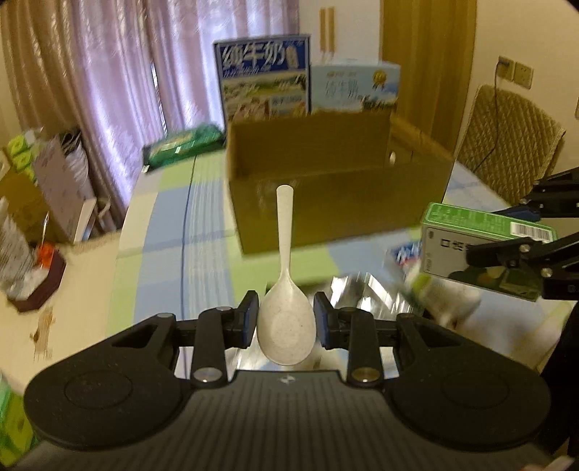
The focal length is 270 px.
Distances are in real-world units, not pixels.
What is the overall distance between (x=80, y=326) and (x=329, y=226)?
2.402ft

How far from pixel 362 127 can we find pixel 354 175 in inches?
9.47

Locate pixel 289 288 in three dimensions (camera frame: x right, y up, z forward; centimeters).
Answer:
(0.0, -2.8, 13.8)

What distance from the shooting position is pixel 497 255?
0.469 ft

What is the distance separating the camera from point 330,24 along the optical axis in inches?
35.66

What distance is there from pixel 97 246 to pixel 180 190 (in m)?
0.55

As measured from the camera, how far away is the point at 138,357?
63mm

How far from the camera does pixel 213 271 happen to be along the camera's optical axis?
382 millimetres

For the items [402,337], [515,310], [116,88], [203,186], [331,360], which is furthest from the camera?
[116,88]

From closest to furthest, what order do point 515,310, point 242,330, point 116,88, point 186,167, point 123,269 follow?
point 242,330, point 515,310, point 123,269, point 186,167, point 116,88

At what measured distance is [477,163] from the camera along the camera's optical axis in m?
0.90

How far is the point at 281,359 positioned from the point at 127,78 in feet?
5.33

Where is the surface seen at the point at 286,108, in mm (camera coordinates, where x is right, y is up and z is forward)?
(-6, 320, 641)

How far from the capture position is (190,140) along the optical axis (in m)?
0.62

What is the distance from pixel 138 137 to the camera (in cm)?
137.1

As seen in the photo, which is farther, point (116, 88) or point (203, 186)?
point (116, 88)

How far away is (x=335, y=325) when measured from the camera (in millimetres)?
109

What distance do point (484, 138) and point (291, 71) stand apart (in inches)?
32.55

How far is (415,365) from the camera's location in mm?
58

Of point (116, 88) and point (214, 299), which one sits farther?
point (116, 88)

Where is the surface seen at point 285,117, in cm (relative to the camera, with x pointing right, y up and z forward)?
(-0.7, 21.7, 47.7)

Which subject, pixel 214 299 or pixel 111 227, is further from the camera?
pixel 111 227

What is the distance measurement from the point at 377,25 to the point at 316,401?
99.0cm
